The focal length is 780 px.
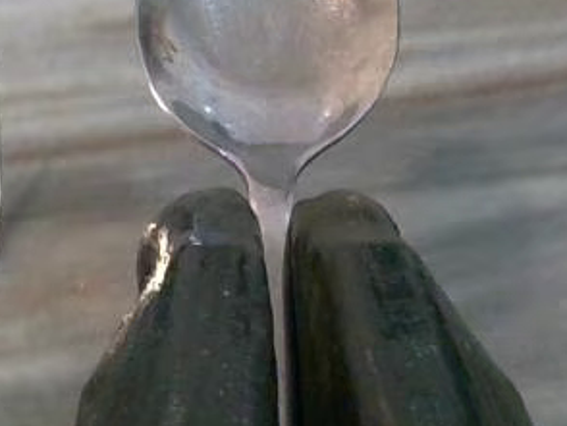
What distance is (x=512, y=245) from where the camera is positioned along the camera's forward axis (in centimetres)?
16.7

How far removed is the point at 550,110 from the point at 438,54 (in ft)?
0.13

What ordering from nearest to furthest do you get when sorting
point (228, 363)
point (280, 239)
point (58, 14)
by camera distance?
point (228, 363), point (280, 239), point (58, 14)

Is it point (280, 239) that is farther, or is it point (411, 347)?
point (280, 239)

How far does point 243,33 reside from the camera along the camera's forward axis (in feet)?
0.39

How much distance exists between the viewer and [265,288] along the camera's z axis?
7.7 centimetres

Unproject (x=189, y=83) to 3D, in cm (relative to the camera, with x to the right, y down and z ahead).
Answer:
(-1.5, -2.0, 11.9)

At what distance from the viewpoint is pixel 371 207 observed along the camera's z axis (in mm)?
97

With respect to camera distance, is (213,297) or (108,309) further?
(108,309)

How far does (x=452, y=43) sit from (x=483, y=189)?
0.07m

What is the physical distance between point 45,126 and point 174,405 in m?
0.17

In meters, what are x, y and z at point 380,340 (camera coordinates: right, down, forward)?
(0.008, 0.011, 0.068)

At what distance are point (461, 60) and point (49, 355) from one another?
0.468ft

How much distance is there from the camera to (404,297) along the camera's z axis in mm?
74

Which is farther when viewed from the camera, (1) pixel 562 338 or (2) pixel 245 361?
(1) pixel 562 338

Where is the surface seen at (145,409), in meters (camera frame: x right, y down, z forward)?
(-0.011, 0.016, 0.061)

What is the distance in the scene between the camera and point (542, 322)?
5.94 inches

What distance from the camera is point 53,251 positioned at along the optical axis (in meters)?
0.17

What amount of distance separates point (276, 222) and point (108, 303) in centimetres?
6.3

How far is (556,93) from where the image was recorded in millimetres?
210

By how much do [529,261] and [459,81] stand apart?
2.79 inches

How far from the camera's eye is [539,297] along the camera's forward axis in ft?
0.51

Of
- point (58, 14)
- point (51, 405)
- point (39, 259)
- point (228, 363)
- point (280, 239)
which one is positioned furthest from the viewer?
point (58, 14)
